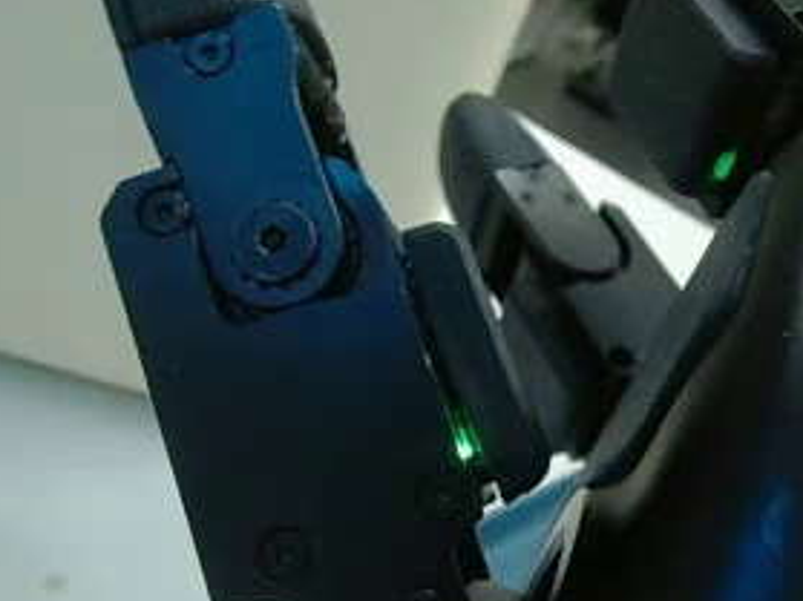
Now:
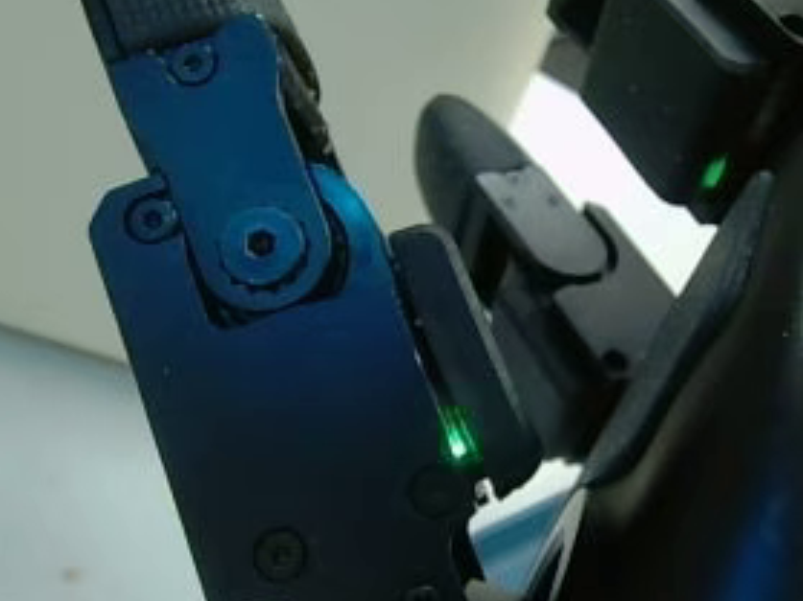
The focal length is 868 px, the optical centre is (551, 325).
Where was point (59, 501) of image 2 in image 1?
[39, 514]
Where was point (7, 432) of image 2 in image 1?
out of view
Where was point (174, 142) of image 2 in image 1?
on the gripper
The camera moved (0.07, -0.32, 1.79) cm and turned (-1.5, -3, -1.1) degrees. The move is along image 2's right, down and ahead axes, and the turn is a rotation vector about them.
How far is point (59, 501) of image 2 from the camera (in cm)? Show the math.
Match in image 1: (39, 514)
Lens distortion: small
Corrected for the turn = (39, 514) rotated by (1.5, 3, 1.1) degrees = (98, 476)
Disparity in x = 98 − 59 = 39 px
Pixels from centre = 98 − 551 = -453 px
Depth = (focal length × move right − pixels from centre × move ahead) / disparity = (868 × 0.07 − (-453) × 1.79) / 39 = (60.76 − (-810.87)) / 39 = 871.63 / 39 = 22.3 cm
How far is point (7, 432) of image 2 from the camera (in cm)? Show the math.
Match in image 1: out of view, so can't triangulate
Depth ≈ 23.1 cm
